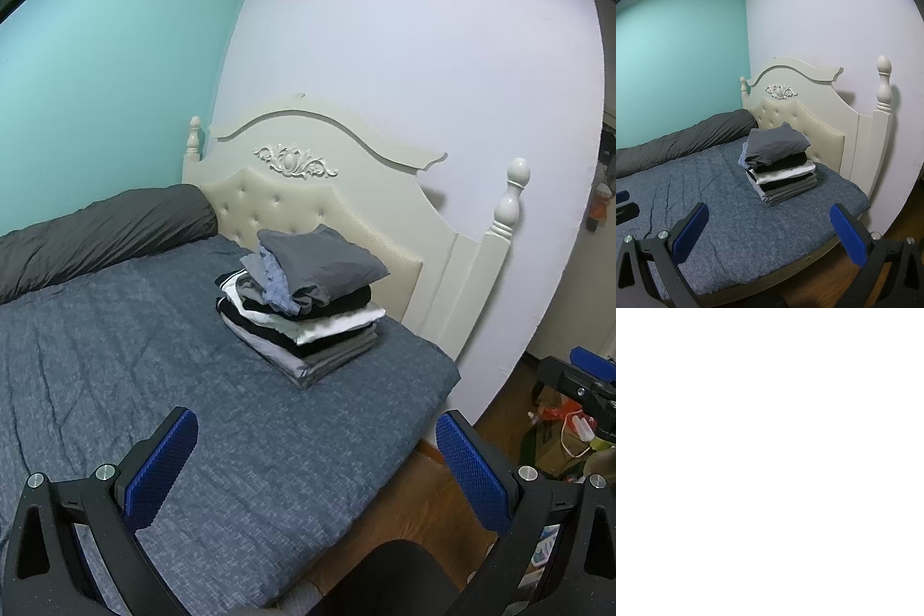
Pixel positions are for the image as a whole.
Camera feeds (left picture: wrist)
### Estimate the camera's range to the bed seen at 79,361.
527 mm.

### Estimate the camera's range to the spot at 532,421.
1202 mm.

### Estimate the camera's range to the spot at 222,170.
1132 mm.

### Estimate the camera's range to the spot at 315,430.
505 mm.

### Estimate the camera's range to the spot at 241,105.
1103 mm.

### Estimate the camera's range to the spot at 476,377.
805 mm.

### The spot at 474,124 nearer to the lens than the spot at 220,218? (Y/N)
Y.

